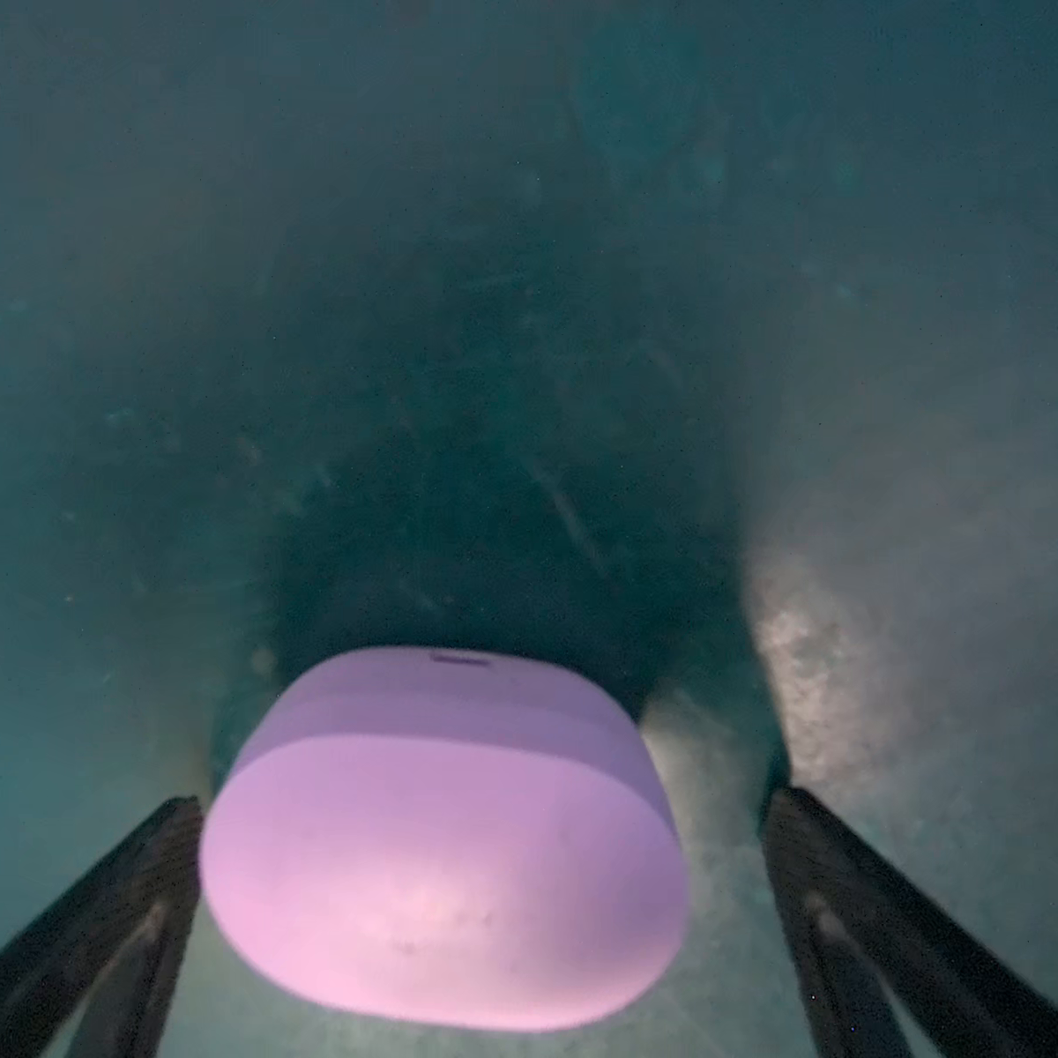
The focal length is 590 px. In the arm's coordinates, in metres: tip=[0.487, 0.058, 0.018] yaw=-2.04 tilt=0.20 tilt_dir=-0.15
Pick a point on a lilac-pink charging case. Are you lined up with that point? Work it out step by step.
Lilac-pink charging case: pixel (445, 843)
Going straight down, the gripper lands at: (502, 837)
Error right in the image ~ -0.007 m
Error up in the image ~ 0.017 m
Image right, in the arm's axes = (cos(yaw), sin(yaw)) = (cos(-2.04), sin(-2.04)) = (-0.452, -0.892)
Image up, in the arm's axes = (-sin(yaw), cos(yaw)) = (0.892, -0.452)
Move = error right * image right + error up * image up = -0.007 * (-0.452, -0.892) + 0.017 * (0.892, -0.452) = (0.018, -0.001) m
New position = tip + move = (0.487, 0.058) + (0.018, -0.001) = (0.505, 0.057) m
Length of the move = sqrt(0.018**2 + (-0.001)**2) = 0.018 m
Lined up (within 0.02 m)? 0.018 < 0.02, so yes
